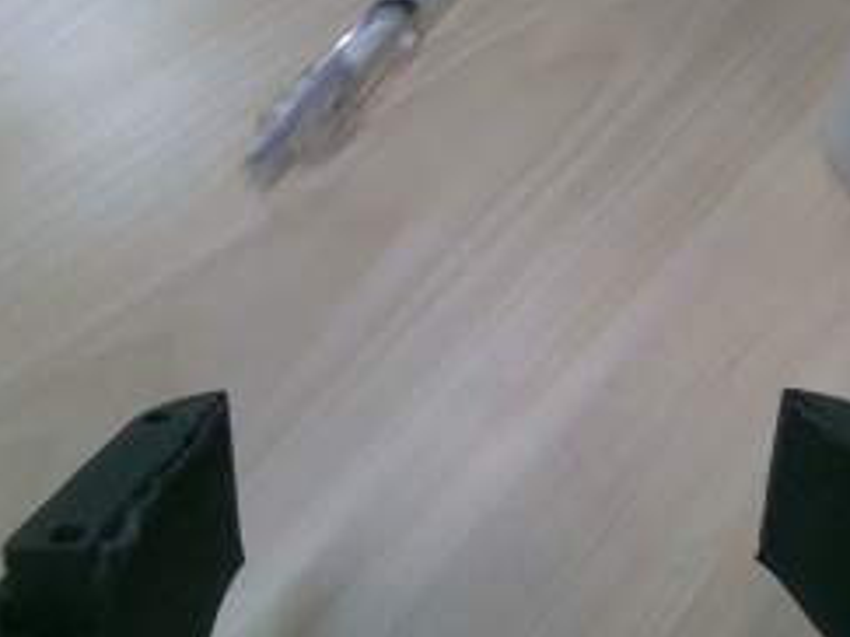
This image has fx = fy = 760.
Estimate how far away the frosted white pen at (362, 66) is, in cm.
19.3
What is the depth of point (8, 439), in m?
0.143
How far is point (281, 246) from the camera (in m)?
0.165
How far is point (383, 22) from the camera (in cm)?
18.8
